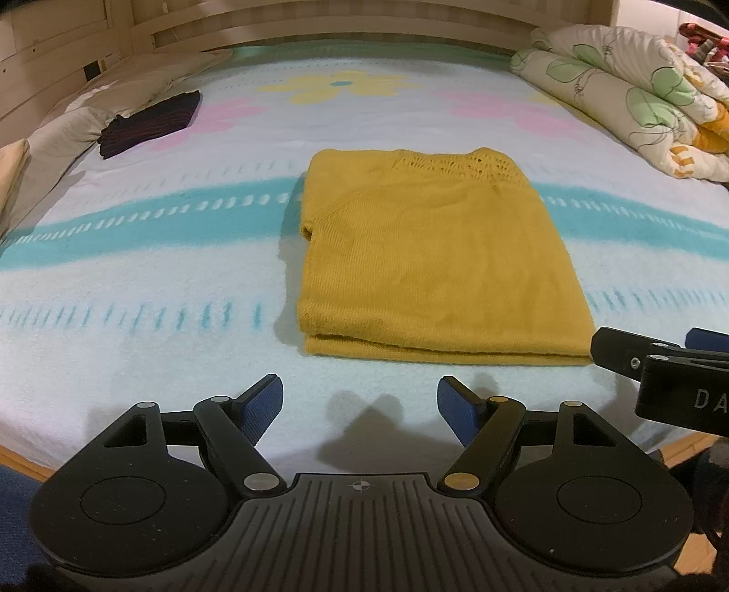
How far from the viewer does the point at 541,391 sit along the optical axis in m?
0.175

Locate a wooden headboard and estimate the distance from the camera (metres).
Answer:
(318,22), 0.878 metres

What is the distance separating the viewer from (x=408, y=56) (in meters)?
0.808

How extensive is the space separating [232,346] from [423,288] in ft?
0.394

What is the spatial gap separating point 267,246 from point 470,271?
0.153 meters

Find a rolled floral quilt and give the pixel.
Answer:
(638,95)

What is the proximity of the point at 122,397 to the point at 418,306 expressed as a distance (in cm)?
19.1

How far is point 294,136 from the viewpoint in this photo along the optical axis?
0.407m

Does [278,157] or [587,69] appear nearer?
[278,157]

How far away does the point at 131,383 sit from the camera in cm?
17.5

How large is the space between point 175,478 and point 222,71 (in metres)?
1.084

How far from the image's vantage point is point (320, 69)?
0.691 meters

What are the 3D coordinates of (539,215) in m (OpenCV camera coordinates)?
(0.147, -0.075, 0.249)

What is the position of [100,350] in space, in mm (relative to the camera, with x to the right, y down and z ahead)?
(-186, 32, 188)

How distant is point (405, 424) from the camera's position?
166 millimetres

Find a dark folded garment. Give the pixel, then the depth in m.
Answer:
(151, 122), 0.487 m

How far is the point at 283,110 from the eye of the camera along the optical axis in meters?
0.494

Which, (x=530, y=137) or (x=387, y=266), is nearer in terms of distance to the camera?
(x=387, y=266)

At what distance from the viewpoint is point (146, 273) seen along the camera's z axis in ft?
0.783

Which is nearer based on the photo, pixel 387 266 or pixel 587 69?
pixel 387 266
